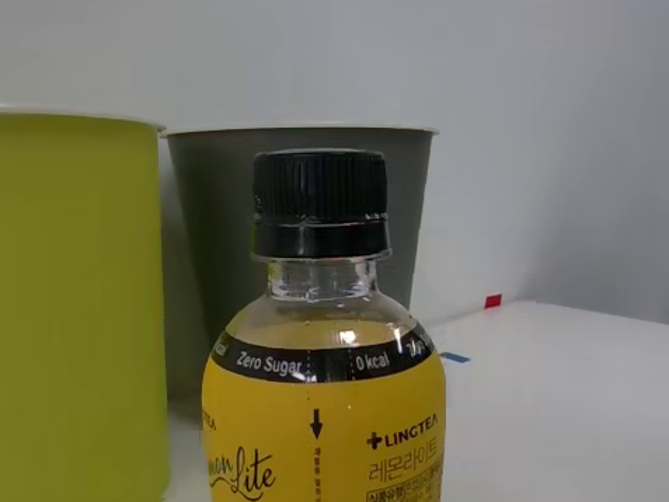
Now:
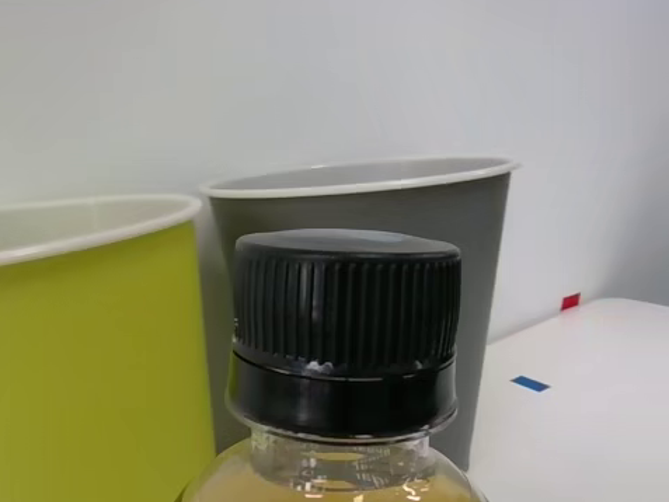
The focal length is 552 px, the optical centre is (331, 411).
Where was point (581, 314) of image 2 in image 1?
[502, 311]
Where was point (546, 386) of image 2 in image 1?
[468, 359]
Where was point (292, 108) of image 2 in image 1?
[246, 85]
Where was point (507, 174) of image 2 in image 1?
[428, 134]
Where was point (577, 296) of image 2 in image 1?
[499, 297]
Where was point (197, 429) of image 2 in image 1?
[153, 324]
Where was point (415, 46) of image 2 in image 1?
[357, 49]
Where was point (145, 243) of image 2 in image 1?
[122, 127]
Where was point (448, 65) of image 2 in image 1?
[385, 69]
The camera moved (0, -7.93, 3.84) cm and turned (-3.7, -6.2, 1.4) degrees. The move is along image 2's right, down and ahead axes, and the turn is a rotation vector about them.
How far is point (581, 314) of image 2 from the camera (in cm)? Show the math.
Same point in image 1: (502, 311)
Lens distortion: small
With the camera's turn undone = (502, 311) rotated by (3.7, 6.2, -1.4) degrees = (570, 264)
Disparity in y = 264 - 314 = -50 px
Pixels from centre = 264 - 411 = -147 px
Depth = (focal length * move down - pixels from centre * move ahead) / disparity = (552 * (-7.93) - (-147) * 3.84) / (-50) = (-4377.36 - (-564.48)) / (-50) = -3812.88 / (-50) = 76.3 cm
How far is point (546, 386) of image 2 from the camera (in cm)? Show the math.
Same point in image 1: (468, 359)
Lens distortion: small
With the camera's turn undone = (468, 359) rotated by (3.7, 6.2, -1.4) degrees = (533, 316)
Disparity in y = 316 - 386 = -70 px
Pixels from centre = 316 - 411 = -95 px
Depth = (focal length * move down - pixels from centre * move ahead) / disparity = (552 * (-7.93) - (-95) * 3.84) / (-70) = (-4377.36 - (-364.8)) / (-70) = -4012.56 / (-70) = 57.3 cm
